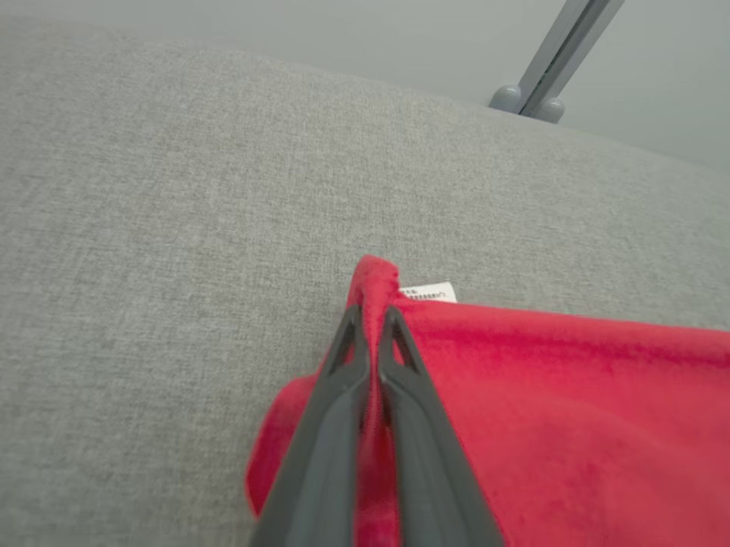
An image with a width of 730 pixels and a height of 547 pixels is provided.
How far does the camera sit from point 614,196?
22.1 centimetres

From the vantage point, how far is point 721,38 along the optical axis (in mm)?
469

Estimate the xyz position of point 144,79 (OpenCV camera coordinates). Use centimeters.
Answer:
(-10.8, -9.5, 18.7)

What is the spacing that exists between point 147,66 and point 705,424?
296 millimetres

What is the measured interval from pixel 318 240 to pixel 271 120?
7.9 cm

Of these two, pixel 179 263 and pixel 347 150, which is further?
pixel 347 150

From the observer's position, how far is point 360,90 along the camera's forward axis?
22.7cm

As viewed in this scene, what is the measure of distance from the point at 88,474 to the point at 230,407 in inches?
1.41

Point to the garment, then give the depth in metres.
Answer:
(617, 425), 0.118 metres

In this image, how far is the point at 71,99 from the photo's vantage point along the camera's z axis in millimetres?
167

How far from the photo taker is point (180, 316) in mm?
118

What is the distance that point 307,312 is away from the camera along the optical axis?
0.128 meters

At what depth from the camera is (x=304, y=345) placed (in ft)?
0.395

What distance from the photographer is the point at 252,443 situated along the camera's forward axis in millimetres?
101

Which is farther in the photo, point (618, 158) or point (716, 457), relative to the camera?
point (618, 158)

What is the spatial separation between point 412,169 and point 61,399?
0.162m

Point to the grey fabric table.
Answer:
(86, 229)

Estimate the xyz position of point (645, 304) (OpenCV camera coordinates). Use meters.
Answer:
(0.132, 0.014, 0.166)
